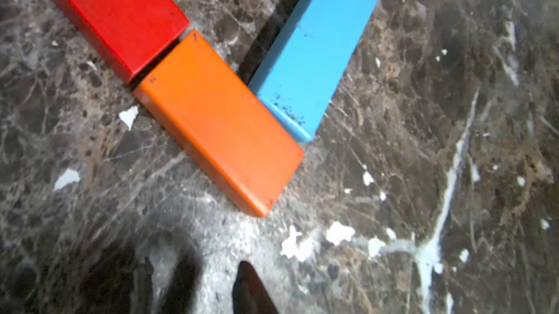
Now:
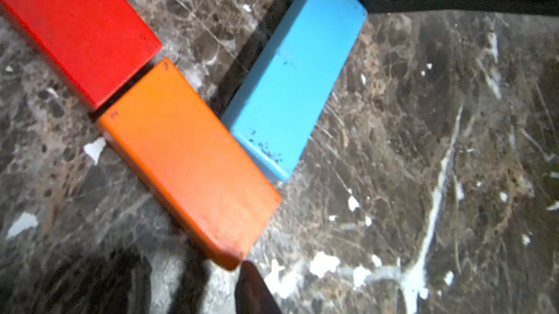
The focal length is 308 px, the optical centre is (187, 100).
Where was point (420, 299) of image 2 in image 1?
[435, 273]
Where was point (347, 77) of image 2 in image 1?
[362, 60]
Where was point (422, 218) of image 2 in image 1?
[437, 197]
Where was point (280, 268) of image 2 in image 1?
[298, 234]
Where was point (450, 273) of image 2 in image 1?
[466, 251]
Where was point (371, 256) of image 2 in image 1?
[385, 229]
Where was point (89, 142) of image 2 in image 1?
[123, 110]
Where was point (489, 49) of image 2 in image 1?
[506, 37]
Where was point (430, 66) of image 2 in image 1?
[445, 52]
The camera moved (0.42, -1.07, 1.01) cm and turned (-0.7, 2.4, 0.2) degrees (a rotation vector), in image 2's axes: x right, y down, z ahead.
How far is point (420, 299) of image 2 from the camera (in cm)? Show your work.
In image 1: (435, 273)
Lens distortion: small, but non-square pixels can throw off triangulation
Depth by eye ≈ 13.9 cm
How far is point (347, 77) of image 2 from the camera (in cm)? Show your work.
In image 1: (362, 60)
Lens distortion: small
With the camera's turn undone = (362, 60) rotated by (0.7, -2.4, -0.2) degrees = (345, 57)
Parallax in y = 57 - 77 = -20 px
Pixels from centre = 57 - 100 = -43 px
Depth = (focal length * move down - pixels from centre * move ahead) / parallax = (308 * (-1.07) - (-43) * 1.01) / (-20) = (-329.56 - (-43.43)) / (-20) = -286.13 / (-20) = 14.3 cm
